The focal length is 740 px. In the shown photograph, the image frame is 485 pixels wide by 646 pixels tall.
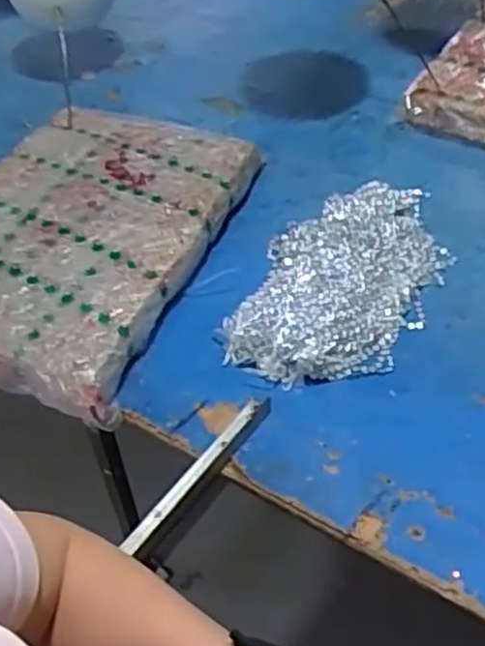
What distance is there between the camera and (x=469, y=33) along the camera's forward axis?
1.405 m

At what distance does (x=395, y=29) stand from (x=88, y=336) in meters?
0.977

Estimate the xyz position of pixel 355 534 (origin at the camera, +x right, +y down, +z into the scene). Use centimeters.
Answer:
(11.5, 21.4, 73.0)

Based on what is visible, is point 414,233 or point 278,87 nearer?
point 414,233

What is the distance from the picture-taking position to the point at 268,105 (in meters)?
1.420

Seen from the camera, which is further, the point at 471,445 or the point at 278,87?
the point at 278,87

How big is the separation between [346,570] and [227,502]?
27.7cm

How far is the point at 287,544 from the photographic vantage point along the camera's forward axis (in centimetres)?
143.5

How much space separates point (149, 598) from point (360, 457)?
1.484 feet

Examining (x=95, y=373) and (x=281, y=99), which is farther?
(x=281, y=99)

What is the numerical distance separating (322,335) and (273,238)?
0.781 feet

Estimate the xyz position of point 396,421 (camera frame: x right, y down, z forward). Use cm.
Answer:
(17.5, 11.2, 83.7)

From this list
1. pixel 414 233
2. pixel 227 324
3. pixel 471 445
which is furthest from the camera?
pixel 414 233

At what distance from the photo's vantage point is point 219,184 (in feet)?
3.692

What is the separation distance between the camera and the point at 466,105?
1.243 meters

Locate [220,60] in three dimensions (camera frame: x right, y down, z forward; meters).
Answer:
(-0.047, -0.543, 1.622)

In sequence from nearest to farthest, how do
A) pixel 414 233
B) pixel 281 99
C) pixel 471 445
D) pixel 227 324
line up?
pixel 471 445
pixel 227 324
pixel 414 233
pixel 281 99

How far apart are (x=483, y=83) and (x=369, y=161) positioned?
0.822ft

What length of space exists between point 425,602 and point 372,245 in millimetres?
679

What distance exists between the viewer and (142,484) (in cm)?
127.4

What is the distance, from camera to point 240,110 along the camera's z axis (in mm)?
1438

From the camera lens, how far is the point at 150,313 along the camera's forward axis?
3.117 feet

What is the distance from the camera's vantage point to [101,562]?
400 millimetres
